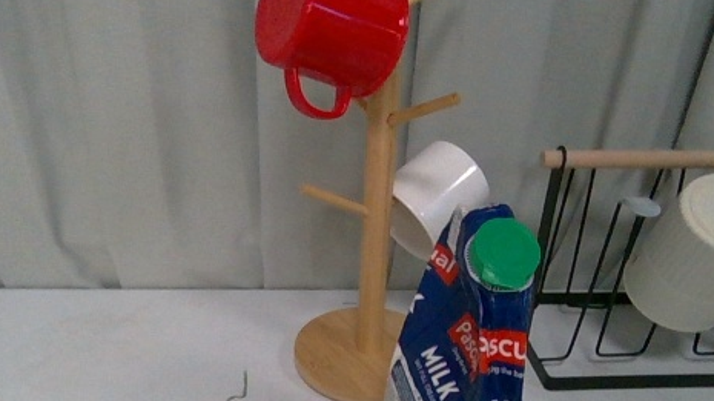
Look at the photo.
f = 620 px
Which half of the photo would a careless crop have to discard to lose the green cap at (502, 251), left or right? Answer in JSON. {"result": "right"}
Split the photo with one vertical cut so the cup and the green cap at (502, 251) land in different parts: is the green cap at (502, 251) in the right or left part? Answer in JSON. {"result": "right"}
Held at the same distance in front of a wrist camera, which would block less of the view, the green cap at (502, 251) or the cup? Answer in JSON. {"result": "the green cap"}
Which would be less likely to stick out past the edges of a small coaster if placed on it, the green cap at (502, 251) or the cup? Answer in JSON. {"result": "the green cap"}
